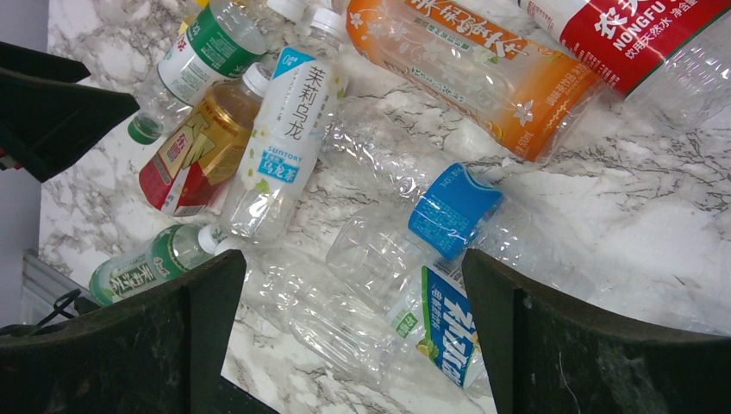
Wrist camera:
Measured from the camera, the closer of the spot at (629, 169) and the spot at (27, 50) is the spot at (629, 169).
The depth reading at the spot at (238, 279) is 0.142 m.
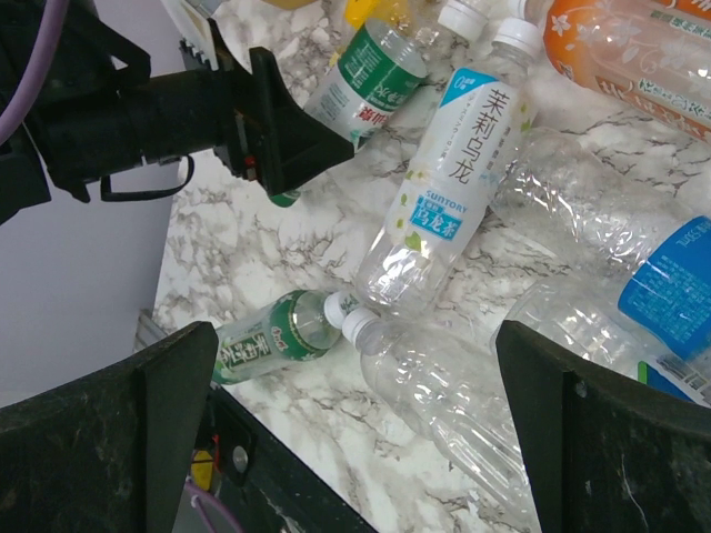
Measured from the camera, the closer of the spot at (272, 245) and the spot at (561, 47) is the spot at (561, 47).
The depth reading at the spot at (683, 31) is 0.210 m.
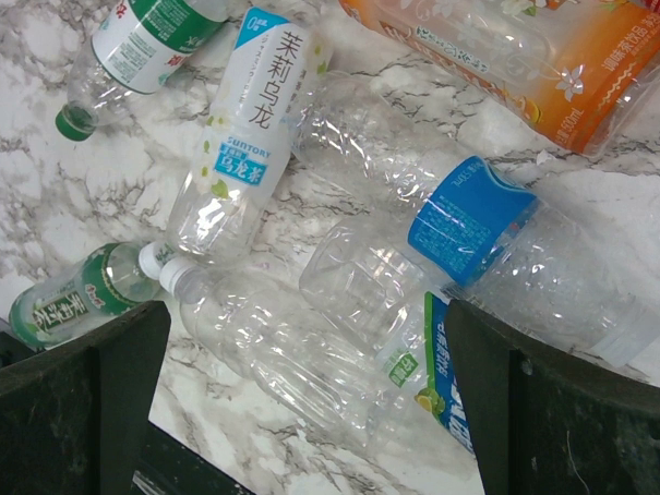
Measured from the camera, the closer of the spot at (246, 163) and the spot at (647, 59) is the spot at (647, 59).
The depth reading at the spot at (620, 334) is 0.215 m.
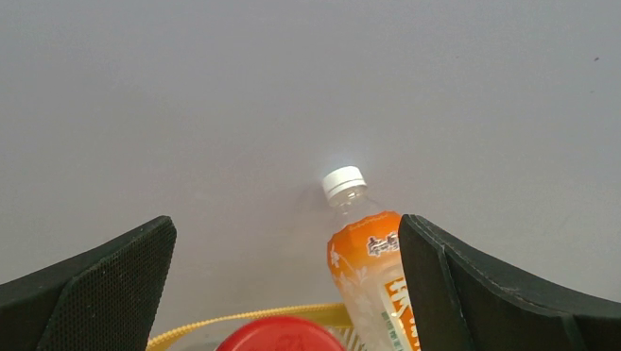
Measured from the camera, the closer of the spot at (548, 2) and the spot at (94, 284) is the spot at (94, 284).
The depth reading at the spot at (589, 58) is 0.328 m.
